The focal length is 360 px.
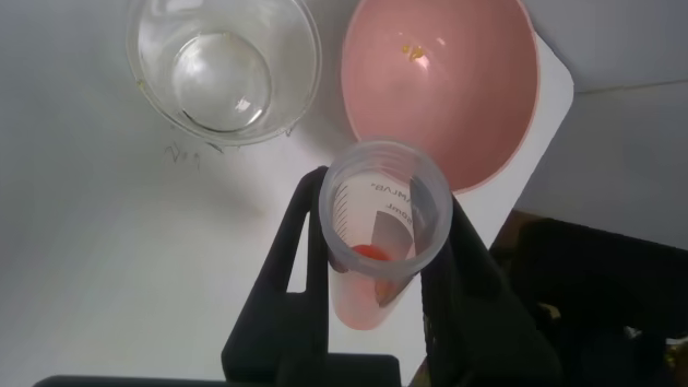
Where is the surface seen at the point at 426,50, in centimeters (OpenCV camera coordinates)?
(6.5, -11.2, 28.1)

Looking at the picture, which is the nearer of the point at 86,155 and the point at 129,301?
the point at 86,155

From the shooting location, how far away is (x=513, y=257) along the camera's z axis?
0.899m

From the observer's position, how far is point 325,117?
0.900 feet

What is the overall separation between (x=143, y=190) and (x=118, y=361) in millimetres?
124

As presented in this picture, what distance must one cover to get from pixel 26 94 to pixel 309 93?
17.4cm

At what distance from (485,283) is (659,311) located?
0.767 metres

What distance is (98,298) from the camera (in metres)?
0.237

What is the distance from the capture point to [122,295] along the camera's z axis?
242 mm

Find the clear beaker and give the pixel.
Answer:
(224, 68)

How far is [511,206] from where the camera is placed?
0.356 metres

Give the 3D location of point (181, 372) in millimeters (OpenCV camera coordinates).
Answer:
(-123, 135, 264)

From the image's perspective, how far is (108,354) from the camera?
0.244 metres

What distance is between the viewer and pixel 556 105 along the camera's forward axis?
358 millimetres

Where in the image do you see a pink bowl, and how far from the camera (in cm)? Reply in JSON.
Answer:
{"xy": [442, 80], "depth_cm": 28.6}

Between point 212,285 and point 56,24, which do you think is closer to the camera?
point 56,24

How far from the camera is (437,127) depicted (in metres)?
0.291

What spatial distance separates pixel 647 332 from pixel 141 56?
2.790ft

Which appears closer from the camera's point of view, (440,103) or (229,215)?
(229,215)
